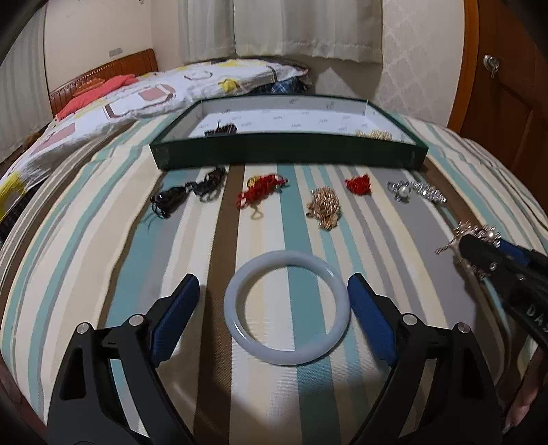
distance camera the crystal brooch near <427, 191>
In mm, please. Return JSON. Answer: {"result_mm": 180}
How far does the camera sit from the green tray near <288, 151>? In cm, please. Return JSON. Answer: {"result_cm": 20.8}
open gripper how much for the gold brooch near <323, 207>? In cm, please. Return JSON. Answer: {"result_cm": 2.6}
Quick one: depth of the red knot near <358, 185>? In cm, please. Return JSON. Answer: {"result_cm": 18.0}
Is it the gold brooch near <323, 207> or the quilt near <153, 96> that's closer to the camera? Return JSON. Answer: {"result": "gold brooch"}
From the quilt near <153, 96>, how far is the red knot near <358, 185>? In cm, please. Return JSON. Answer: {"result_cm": 73.1}
